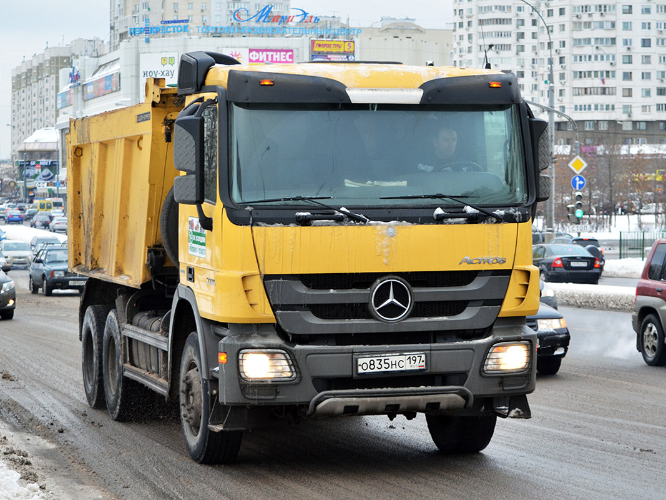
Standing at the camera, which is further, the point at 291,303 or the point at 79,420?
the point at 79,420

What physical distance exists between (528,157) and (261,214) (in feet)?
6.19

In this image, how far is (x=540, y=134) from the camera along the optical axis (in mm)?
7179

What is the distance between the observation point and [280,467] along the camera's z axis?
24.4 feet

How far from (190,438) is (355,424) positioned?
2.20m

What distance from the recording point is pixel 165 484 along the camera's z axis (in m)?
6.86

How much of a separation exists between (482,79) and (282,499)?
3.08 m

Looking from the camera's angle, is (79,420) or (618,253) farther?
(618,253)

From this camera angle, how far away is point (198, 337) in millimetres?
7081

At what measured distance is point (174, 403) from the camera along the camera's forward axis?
826 centimetres

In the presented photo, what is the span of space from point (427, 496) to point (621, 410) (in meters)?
4.31

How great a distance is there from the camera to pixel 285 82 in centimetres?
676

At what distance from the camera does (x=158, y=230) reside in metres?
8.79

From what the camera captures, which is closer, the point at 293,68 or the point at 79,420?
the point at 293,68

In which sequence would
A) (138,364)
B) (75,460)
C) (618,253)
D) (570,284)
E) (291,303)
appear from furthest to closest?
(618,253) → (570,284) → (138,364) → (75,460) → (291,303)

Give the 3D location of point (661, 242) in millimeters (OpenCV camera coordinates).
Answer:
(4590, -100, 14555)

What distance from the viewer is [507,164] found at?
23.0 ft

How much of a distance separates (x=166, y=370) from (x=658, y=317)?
8311 millimetres

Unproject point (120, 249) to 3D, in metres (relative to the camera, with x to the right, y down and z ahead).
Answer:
(-2.00, -0.01, 9.79)

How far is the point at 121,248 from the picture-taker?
977cm

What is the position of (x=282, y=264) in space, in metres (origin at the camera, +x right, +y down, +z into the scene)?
(-0.32, 0.09, 6.54)

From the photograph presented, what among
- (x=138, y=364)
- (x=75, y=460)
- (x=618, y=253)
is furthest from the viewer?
(x=618, y=253)

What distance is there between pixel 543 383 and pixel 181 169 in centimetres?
675
